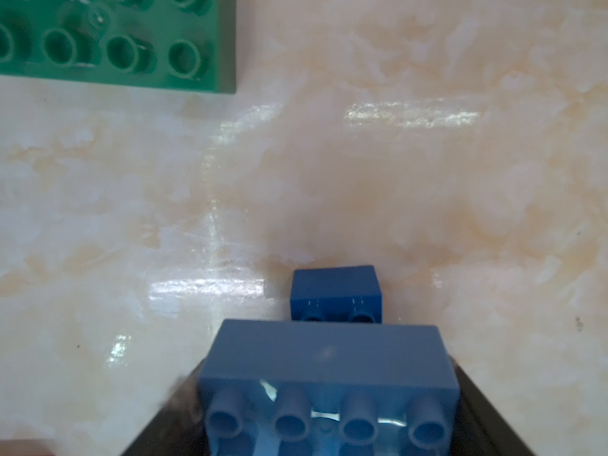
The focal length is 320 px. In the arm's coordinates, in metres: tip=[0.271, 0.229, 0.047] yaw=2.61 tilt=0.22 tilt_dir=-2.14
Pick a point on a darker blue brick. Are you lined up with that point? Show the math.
Darker blue brick: pixel (335, 293)
Where the gripper would land: (322, 379)
Error right in the image ≈ 0.004 m
Error up in the image ≈ 0.019 m
Image right, in the arm's axes = (cos(yaw), sin(yaw)) = (cos(2.61), sin(2.61)) = (-0.862, 0.507)
Image up, in the arm's axes = (-sin(yaw), cos(yaw)) = (-0.507, -0.862)
Move = error right · image right + error up · image up = 0.004 · (-0.862, 0.507) + 0.019 · (-0.507, -0.862) = (-0.013, -0.014) m
Goal = tip + move = (0.271, 0.229) + (-0.013, -0.014) = (0.258, 0.215) m
Length of the move = √((-0.013)² + (-0.014)²) = 0.019 m
Lined up (within 0.02 m)? 0.019 < 0.02, so yes
